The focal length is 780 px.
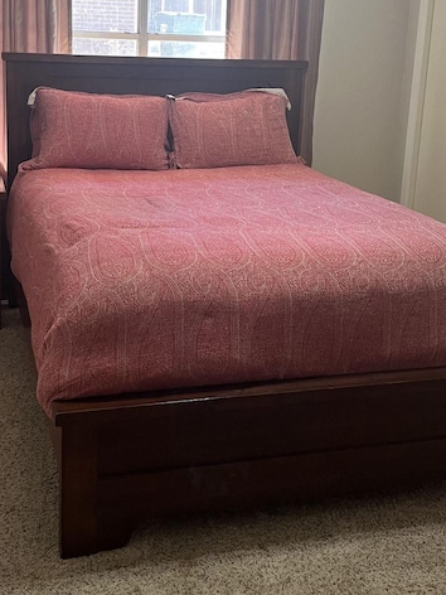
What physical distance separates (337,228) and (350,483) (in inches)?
30.8

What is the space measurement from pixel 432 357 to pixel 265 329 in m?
0.54

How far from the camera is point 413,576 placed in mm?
2198

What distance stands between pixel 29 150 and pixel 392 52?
2178 millimetres

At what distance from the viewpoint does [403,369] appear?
234 centimetres

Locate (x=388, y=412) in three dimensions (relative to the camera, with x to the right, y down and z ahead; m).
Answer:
(0.49, 0.33, 2.37)

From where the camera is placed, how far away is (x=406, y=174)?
4569mm

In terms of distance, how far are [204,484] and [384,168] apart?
292cm

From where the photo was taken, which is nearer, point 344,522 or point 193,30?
point 344,522

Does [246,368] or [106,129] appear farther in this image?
[106,129]

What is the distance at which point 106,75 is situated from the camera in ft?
12.6

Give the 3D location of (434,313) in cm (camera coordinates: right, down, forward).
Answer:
(62, 4, 235)

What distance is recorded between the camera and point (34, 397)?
305cm

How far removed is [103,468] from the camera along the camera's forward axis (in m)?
2.16

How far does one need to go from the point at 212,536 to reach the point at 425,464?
683 mm

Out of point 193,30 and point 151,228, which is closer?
point 151,228

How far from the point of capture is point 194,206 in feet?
9.49

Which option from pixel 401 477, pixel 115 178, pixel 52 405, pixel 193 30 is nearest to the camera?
pixel 52 405

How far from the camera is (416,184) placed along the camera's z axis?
179 inches

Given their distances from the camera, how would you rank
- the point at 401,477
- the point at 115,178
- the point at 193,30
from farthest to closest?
the point at 193,30
the point at 115,178
the point at 401,477

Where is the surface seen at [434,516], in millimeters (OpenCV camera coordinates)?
(632, 649, 2465)

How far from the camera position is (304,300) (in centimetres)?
220

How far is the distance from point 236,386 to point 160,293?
34cm
